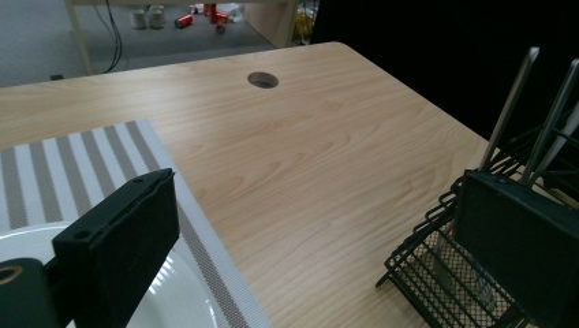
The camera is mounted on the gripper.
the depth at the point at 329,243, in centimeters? 28.2 cm
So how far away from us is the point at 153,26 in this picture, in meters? 1.992 m
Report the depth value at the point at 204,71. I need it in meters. 0.456 m
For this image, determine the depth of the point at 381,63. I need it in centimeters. 140.9 cm
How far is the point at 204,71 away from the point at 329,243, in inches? 12.9 in
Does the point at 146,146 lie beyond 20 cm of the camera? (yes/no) yes
